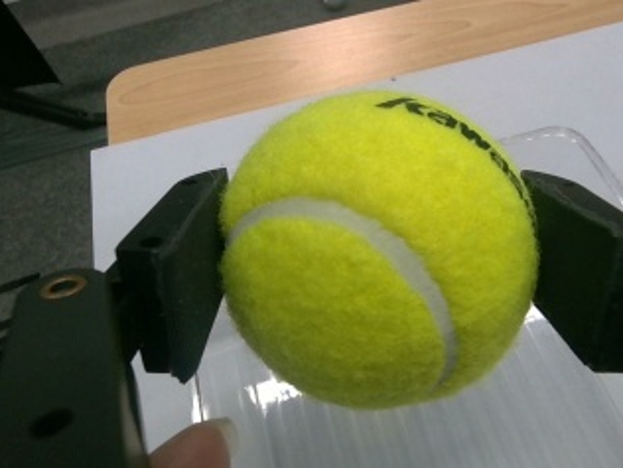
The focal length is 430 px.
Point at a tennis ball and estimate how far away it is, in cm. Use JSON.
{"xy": [377, 265], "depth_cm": 7.7}
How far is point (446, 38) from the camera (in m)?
0.341
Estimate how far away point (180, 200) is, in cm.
9.2
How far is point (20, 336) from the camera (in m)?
0.062
